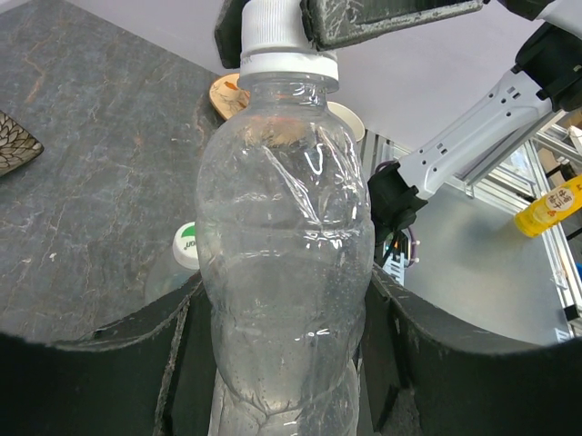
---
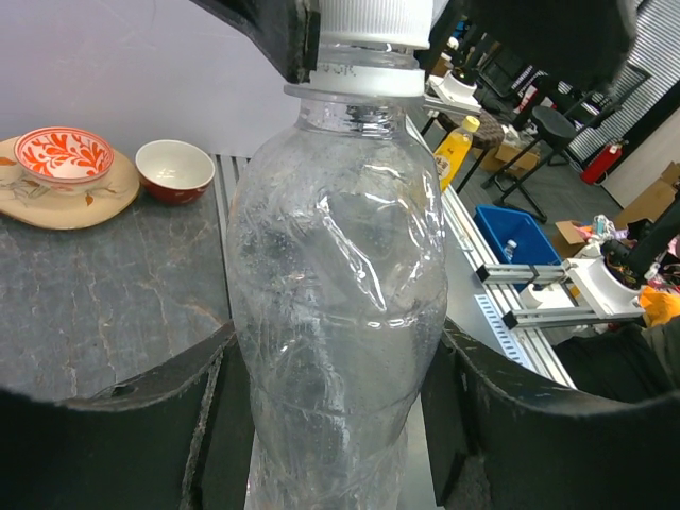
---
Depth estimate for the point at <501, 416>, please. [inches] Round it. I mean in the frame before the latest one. 2
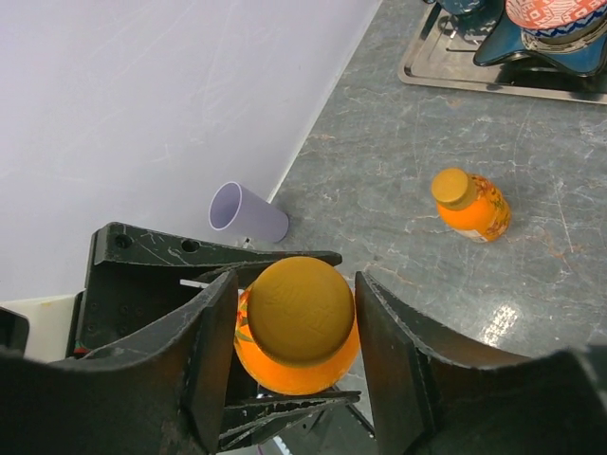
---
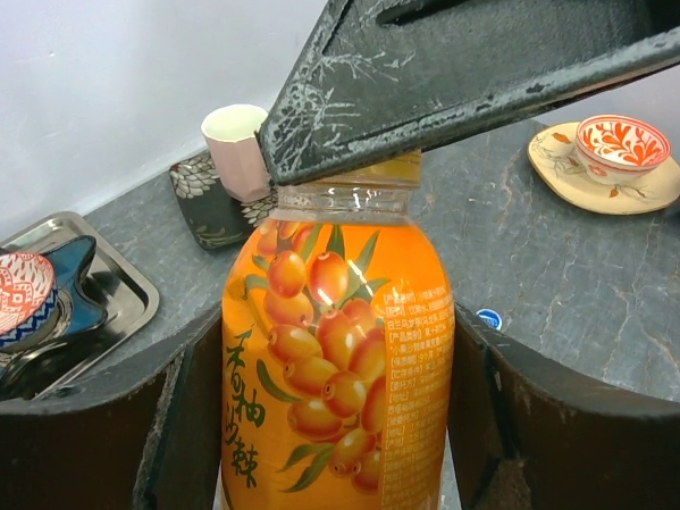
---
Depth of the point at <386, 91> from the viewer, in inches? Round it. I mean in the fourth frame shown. 3
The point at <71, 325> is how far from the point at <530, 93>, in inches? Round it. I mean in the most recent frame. 20
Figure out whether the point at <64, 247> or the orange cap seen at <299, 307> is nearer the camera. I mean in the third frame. orange cap seen at <299, 307>
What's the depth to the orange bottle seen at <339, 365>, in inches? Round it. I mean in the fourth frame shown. 4
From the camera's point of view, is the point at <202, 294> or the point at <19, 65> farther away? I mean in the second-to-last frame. point at <19, 65>
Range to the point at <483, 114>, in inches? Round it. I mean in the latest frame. 3
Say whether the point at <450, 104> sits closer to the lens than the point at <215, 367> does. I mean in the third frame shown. no
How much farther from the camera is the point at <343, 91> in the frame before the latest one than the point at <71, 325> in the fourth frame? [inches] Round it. 9
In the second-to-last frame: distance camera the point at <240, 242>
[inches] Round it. 31
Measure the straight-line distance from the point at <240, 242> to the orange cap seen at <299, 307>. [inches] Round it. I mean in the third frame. 26
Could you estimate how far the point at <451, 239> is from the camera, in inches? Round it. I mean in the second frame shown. 35
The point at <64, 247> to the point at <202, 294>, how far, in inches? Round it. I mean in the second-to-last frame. 25
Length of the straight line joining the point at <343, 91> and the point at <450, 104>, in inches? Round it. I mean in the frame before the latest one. 9
